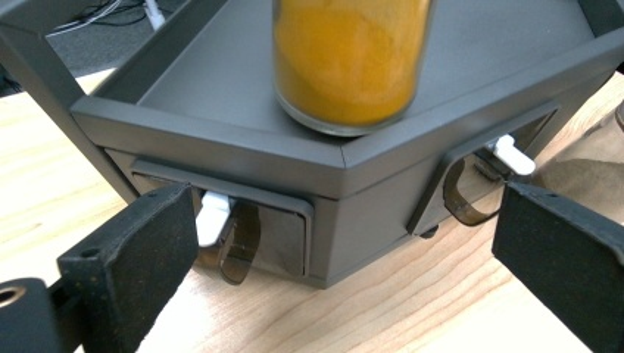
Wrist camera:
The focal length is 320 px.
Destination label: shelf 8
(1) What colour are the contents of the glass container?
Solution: They are a yellow-orange colour.
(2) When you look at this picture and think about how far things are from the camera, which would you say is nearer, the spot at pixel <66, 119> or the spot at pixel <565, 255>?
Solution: spot at pixel <565, 255>
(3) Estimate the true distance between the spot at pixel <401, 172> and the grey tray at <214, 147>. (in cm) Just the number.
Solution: 7.8
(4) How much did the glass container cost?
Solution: I can't tell its price from the photo.
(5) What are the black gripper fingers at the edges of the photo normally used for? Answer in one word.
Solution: Grasping
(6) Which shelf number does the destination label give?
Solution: The label gives shelf 8.
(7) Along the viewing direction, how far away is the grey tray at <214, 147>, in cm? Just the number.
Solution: 12.1
